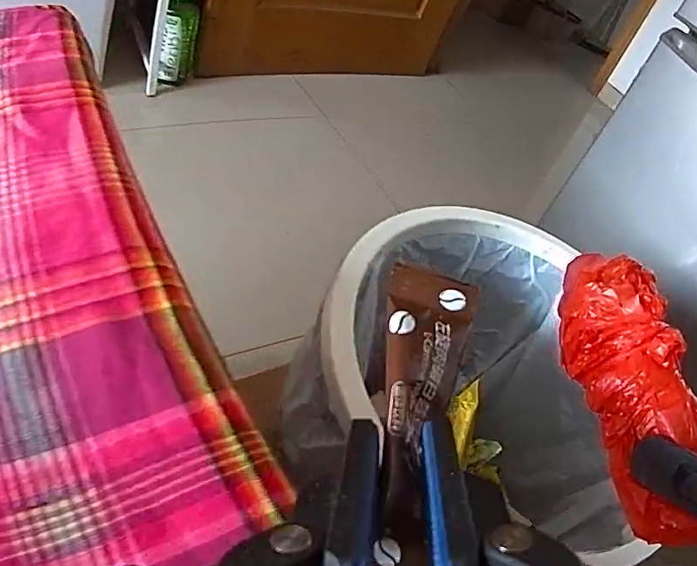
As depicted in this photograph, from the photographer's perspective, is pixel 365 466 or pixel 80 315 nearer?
pixel 365 466

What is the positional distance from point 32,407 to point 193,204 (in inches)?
34.62

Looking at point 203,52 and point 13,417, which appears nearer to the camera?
point 13,417

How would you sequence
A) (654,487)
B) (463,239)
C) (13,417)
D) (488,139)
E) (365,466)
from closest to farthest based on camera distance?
(365,466) < (13,417) < (654,487) < (463,239) < (488,139)

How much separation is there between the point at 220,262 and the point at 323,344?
2.273ft

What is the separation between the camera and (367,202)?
1.133 metres

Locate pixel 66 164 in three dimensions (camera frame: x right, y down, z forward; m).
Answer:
(-0.126, -0.053, 0.209)

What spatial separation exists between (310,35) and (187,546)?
1395 millimetres

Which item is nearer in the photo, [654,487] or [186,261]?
[654,487]

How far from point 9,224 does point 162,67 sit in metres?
1.124

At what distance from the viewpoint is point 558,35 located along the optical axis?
2.826 metres

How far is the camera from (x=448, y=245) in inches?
13.75

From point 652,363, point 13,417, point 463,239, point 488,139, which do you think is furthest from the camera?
point 488,139

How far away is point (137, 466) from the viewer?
140mm

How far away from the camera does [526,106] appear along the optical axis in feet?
6.023

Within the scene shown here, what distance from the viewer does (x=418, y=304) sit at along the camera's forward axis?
13.7cm

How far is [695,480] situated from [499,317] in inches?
10.34

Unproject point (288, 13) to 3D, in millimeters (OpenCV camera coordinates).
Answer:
(-164, -686, 1232)

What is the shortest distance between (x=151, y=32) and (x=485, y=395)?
1.153 meters

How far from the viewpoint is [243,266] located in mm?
915

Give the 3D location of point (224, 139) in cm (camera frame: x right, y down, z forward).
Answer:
(-27.7, -31.6, 113.0)

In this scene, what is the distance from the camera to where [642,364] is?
17.9 cm

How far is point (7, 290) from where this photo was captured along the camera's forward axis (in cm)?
16.1
